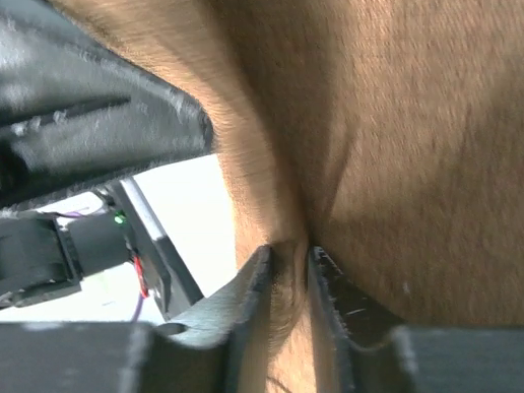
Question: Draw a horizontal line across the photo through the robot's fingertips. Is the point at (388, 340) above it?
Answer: no

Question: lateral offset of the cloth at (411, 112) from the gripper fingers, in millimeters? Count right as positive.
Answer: 32

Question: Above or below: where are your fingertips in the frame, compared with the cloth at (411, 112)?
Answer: below

